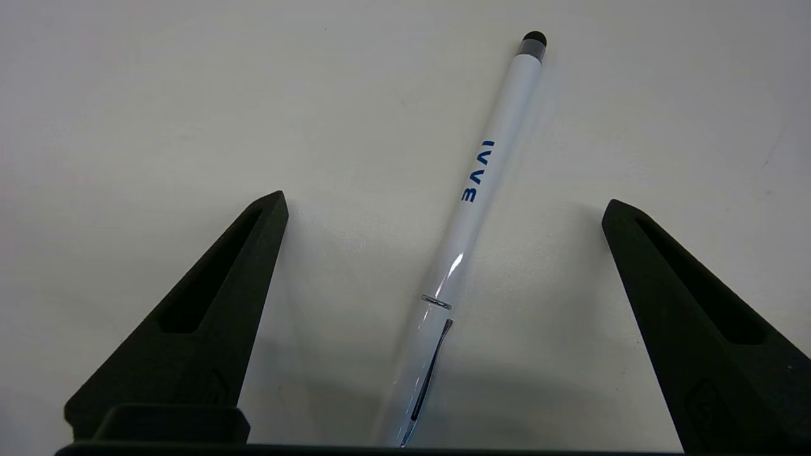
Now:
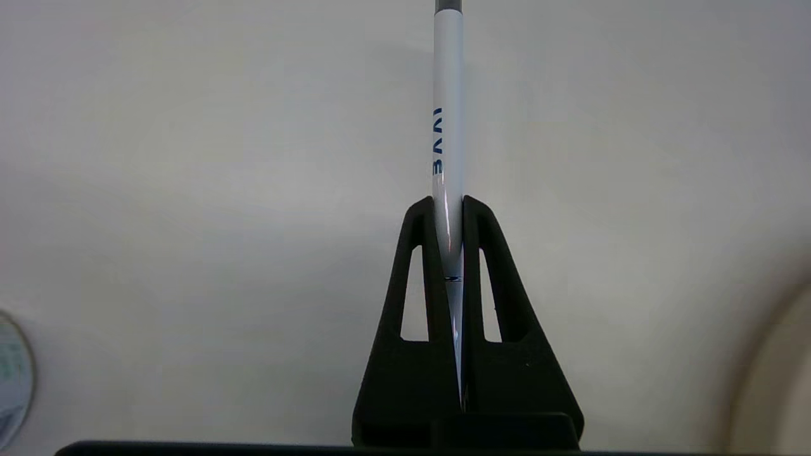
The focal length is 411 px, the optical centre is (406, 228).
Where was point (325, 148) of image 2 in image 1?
[335, 155]
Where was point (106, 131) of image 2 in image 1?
[70, 135]
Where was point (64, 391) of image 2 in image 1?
out of view
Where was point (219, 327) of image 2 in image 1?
hidden
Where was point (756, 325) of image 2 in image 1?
out of view
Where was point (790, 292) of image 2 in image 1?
out of view
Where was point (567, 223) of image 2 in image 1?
hidden
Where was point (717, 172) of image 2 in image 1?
out of view
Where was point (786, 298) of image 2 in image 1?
out of view
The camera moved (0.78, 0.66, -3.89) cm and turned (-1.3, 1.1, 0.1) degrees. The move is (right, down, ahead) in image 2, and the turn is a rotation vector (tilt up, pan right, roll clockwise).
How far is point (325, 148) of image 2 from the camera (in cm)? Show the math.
Same point in image 1: (335, 155)
Lens distortion: small
Corrected for the turn = (335, 155) rotated by (1.3, -1.1, -0.1) degrees = (326, 145)
Disparity in y = 145 − 148 = -3 px, too small to triangulate
Depth ≈ 20.5 cm
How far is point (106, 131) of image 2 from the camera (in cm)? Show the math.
Same point in image 1: (70, 135)
Lens distortion: small
Corrected for the turn = (70, 135) rotated by (1.3, -1.1, -0.1) degrees = (55, 124)
Disparity in x = 55 − 106 = -51 px
Pixels from centre = 55 − 406 = -351 px
Depth = (focal length × move right − pixels from centre × move ahead) ÷ disparity = (411 × 0.78 − (-351) × (-3.89)) ÷ (-51) = (320.58 − 1365.39) ÷ (-51) = -1044.81 ÷ (-51) = 20.5 cm
